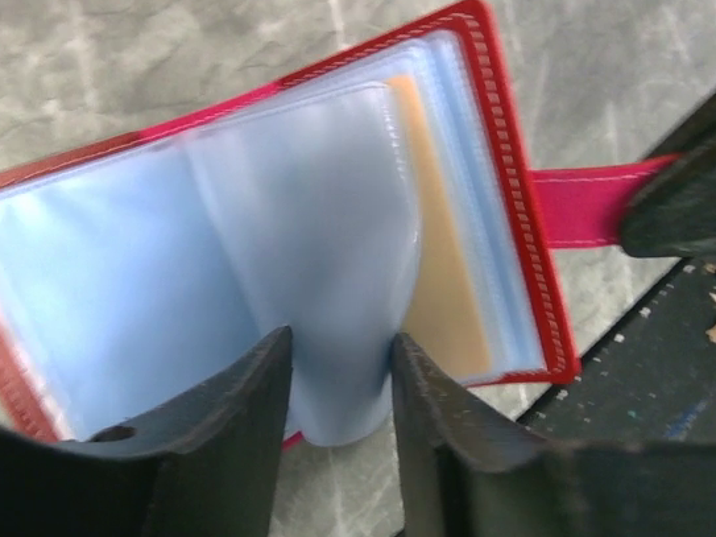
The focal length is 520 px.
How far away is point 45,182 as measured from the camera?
0.132 metres

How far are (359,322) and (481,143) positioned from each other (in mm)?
57

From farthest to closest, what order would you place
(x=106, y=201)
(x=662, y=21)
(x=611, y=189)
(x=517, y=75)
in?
(x=662, y=21) > (x=517, y=75) > (x=106, y=201) > (x=611, y=189)

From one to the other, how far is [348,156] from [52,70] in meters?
0.082

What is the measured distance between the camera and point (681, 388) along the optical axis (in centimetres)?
24.7

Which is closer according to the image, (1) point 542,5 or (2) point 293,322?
(2) point 293,322

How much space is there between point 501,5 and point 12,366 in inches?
8.03

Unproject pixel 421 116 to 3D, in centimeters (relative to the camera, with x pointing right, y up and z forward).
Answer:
(1.5, 3.6, 12.4)

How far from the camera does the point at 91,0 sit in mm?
141

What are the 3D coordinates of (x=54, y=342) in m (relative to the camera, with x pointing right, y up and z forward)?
(-0.078, -0.019, 0.131)

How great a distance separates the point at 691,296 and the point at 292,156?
0.220 m

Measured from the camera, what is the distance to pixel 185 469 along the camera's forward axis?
2.44 inches

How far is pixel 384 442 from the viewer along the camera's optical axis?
18.0cm

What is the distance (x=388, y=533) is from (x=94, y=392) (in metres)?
0.112

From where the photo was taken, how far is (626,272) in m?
0.234

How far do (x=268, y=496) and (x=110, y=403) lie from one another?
0.173 ft

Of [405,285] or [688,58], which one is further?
[688,58]

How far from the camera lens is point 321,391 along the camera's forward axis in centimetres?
15.2

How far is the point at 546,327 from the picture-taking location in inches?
5.07

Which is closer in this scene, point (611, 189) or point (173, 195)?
point (611, 189)

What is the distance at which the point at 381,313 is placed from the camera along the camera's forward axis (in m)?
0.142

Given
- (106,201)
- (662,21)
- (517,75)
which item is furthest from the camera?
(662,21)

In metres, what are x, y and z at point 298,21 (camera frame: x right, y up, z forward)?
(-0.019, 0.079, 0.166)
